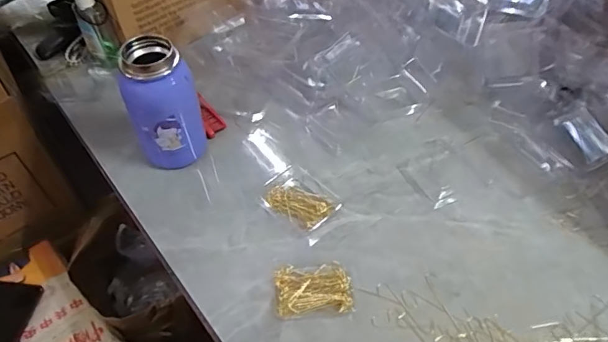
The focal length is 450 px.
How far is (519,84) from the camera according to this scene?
1.949ft

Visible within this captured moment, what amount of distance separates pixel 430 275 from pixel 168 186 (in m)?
0.307

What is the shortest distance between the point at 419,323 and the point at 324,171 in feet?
0.672

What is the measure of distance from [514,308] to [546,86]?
30.6 centimetres

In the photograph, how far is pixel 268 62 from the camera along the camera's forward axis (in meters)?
0.625

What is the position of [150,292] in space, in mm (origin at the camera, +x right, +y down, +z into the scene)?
(-271, 214, 798)

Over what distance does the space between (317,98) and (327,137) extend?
2.18 inches

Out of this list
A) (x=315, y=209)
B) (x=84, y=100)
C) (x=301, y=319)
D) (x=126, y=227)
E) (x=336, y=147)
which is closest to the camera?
(x=301, y=319)

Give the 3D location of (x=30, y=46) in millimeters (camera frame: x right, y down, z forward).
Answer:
(-430, -196, 711)

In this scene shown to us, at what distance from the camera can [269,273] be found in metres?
0.452

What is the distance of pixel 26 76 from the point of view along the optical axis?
1.217 metres

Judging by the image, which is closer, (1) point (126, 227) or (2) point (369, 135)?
(2) point (369, 135)

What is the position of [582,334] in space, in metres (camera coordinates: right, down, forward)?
(0.254, 0.149, 0.413)

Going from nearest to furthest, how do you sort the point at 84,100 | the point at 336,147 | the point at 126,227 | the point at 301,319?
the point at 301,319 < the point at 336,147 < the point at 84,100 < the point at 126,227

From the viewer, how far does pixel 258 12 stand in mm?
698

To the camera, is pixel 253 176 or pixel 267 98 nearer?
pixel 253 176

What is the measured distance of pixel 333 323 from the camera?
0.419 metres

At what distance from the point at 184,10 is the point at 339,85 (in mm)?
266

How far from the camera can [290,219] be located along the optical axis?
49.7 cm

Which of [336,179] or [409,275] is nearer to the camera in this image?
[409,275]

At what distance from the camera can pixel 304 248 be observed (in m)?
0.473

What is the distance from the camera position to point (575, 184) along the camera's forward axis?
1.710 ft

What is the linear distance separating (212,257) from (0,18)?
1.921 ft
